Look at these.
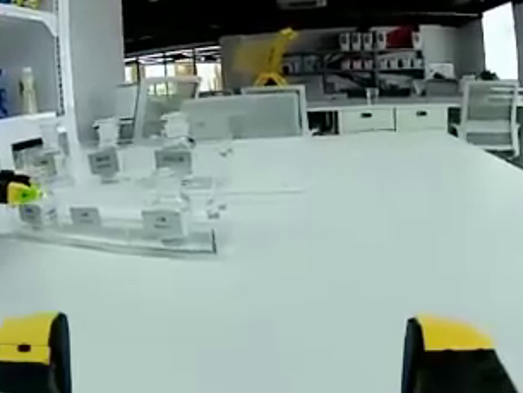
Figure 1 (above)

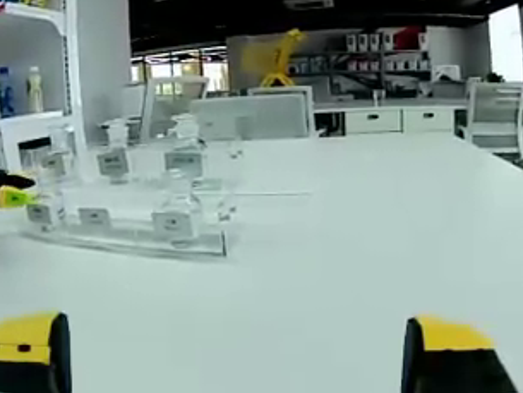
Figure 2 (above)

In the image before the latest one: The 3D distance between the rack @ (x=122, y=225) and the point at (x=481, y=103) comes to 250.9 cm.
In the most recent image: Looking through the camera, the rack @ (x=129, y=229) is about 42.7 cm away.
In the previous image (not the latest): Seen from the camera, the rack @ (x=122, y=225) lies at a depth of 42.5 cm.
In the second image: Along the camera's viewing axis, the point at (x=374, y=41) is 558.3 cm out.
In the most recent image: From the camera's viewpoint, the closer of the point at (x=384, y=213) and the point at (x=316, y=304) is the point at (x=316, y=304).
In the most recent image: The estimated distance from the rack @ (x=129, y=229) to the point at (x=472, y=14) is 688.1 cm.
